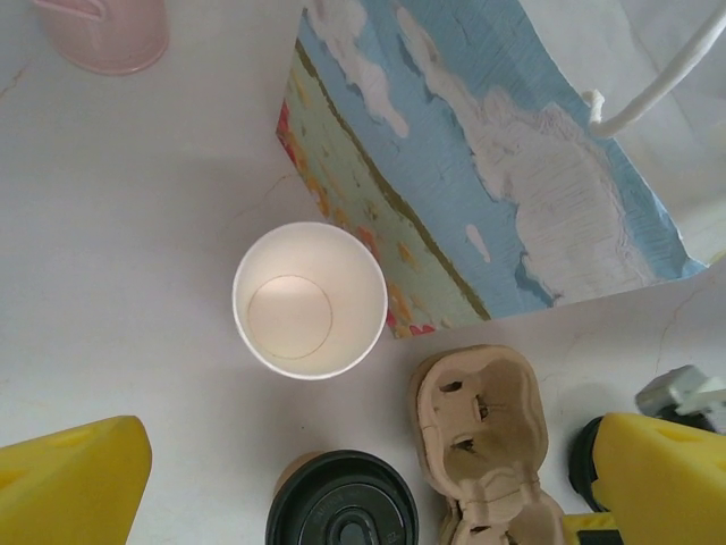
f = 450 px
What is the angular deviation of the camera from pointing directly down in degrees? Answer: 22 deg.
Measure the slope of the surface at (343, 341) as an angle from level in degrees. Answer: 84 deg.
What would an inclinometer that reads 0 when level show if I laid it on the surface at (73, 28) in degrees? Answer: 87 deg.
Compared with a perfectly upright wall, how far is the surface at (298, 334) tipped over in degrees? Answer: 87 deg.
